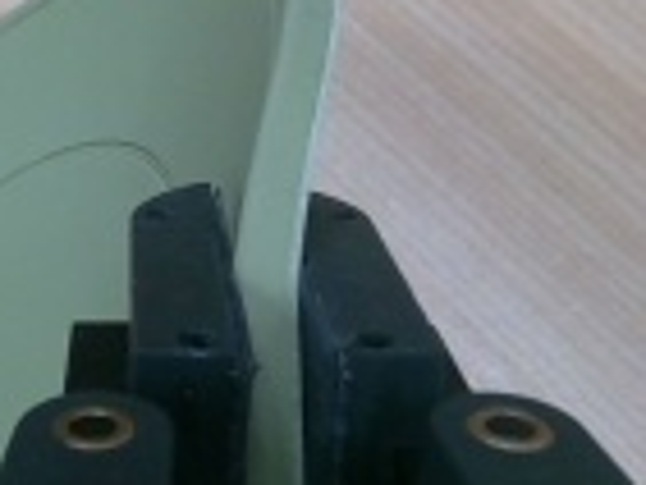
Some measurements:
how much behind point (277, 336) is point (382, 162) Answer: approximately 110 millimeters
Taking point (387, 446) as the closer one, how much farther is point (437, 194)? Answer: approximately 114 millimeters
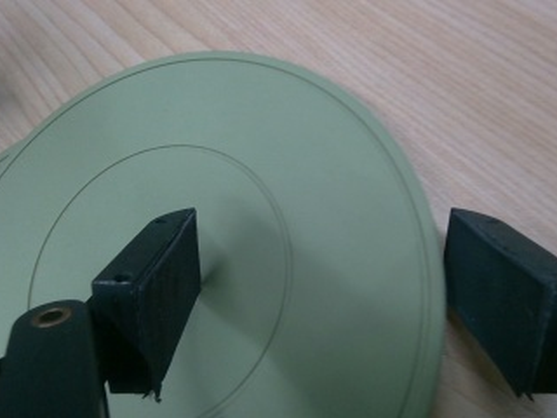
how much behind point (382, 345) is point (129, 75) Answer: approximately 41 millimeters
Taking point (354, 396) as the closer one, how much farther is point (18, 107)? Answer: approximately 82 millimeters
